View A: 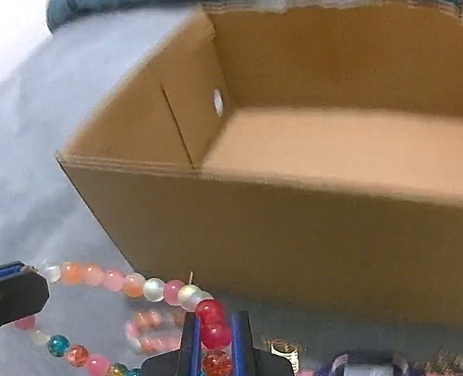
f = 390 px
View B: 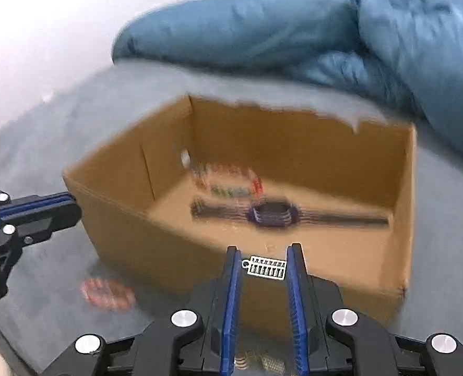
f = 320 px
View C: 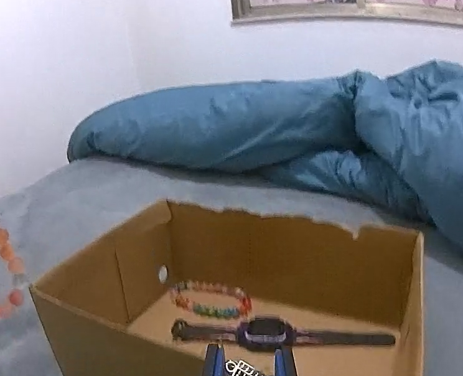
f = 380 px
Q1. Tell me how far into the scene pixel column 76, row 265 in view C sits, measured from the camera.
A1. 32.8cm

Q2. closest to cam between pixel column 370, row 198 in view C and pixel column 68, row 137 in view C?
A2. Pixel column 370, row 198 in view C

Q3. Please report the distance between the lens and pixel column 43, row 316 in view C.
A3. 27.7cm

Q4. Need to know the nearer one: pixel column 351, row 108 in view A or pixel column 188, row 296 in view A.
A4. Pixel column 188, row 296 in view A

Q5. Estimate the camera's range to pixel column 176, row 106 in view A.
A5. 31.0cm

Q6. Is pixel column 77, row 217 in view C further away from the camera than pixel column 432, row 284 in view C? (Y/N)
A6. Y

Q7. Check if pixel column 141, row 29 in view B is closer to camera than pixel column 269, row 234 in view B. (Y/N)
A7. N

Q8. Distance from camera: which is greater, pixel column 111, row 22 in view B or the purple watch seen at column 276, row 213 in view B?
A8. Pixel column 111, row 22 in view B

